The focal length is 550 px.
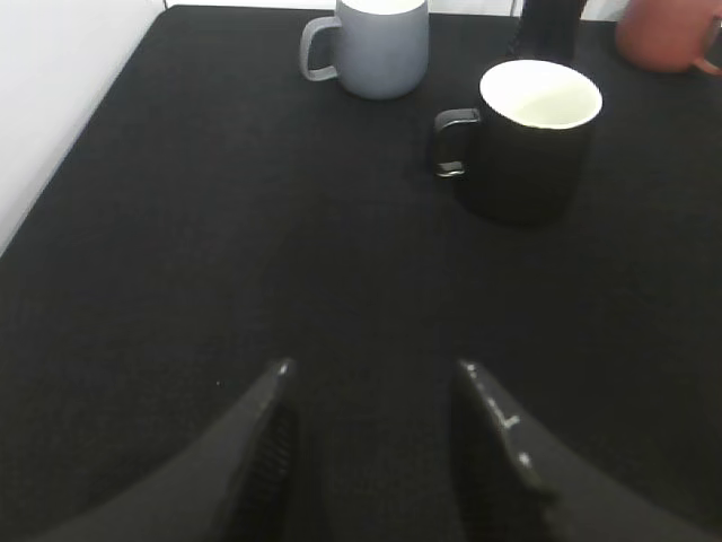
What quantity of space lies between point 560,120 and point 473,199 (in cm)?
7.9

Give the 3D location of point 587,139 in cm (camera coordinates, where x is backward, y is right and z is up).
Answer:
(-37.0, 15.0, 7.5)

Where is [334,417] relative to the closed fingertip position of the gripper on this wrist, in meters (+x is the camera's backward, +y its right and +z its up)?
(-0.181, -0.017, -0.058)

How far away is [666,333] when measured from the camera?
340mm

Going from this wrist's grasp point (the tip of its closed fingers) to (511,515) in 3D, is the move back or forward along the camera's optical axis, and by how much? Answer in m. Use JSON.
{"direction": "back", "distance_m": 0.031}

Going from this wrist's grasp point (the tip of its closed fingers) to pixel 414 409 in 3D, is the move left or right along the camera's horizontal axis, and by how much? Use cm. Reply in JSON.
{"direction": "right", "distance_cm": 2.7}

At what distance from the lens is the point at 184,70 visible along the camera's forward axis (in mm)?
536

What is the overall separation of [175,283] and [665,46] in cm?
48.8

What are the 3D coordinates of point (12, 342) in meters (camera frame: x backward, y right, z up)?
(-0.331, -0.206, -0.053)

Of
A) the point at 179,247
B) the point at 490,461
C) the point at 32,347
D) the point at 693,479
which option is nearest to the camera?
the point at 490,461

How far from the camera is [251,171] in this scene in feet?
1.438

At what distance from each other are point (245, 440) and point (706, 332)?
340 millimetres

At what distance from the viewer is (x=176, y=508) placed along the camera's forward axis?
2.77 inches

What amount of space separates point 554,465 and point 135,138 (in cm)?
45.7

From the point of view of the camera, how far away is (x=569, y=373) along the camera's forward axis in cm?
32.1

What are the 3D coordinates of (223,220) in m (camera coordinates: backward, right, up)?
(-0.401, -0.099, 0.023)

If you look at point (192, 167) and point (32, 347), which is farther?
point (192, 167)

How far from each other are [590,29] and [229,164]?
418mm

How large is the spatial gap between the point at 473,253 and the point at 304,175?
0.481 feet

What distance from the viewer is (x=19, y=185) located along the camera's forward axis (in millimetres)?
431

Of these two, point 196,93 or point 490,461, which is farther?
point 196,93

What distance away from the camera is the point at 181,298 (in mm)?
354

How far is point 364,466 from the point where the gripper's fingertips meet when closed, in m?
0.181

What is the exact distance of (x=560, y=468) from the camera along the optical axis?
0.081m

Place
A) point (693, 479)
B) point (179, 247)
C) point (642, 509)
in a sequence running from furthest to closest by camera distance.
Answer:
1. point (179, 247)
2. point (693, 479)
3. point (642, 509)

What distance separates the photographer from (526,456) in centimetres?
8.5

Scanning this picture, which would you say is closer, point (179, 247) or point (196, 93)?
point (179, 247)
